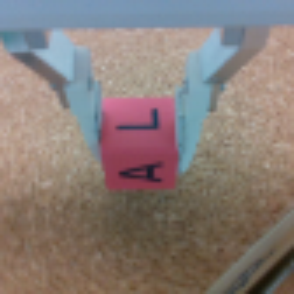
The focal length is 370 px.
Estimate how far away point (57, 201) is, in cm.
21.7
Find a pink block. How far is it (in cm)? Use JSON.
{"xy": [138, 148], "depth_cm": 16.9}
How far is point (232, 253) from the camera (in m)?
0.197
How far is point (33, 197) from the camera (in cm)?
21.9
